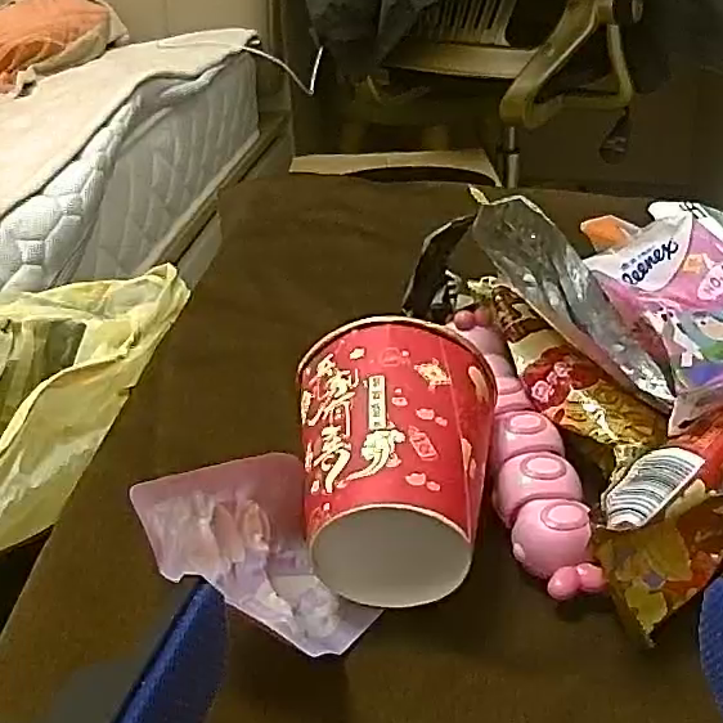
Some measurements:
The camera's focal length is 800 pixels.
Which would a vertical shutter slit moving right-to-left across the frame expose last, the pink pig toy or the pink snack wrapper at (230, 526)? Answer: the pink snack wrapper
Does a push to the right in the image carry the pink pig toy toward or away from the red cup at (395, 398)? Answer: away from
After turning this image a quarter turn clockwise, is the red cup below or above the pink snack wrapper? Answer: below
